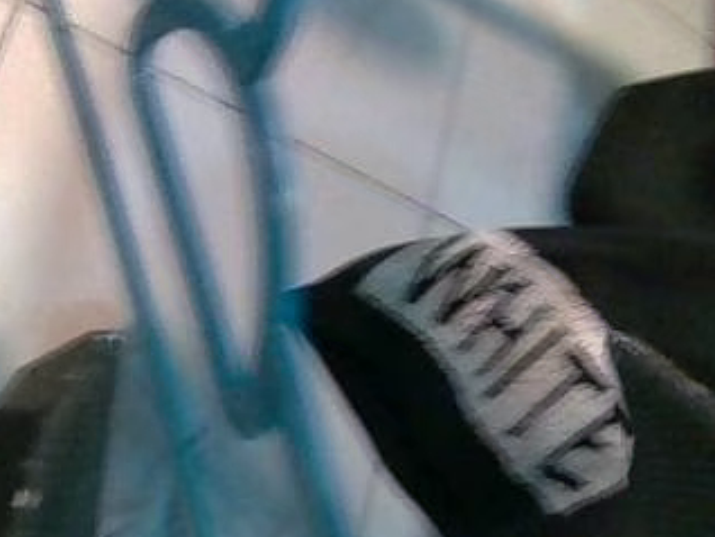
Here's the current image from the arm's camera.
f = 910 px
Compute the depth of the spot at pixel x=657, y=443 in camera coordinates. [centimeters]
10.7
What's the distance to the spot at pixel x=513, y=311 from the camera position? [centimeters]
36.1
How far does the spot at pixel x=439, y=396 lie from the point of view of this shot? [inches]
14.9
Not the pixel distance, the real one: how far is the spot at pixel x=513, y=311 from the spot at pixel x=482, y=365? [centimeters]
2.4
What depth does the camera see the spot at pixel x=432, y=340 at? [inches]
15.3
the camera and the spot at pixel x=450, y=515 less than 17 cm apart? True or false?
False.
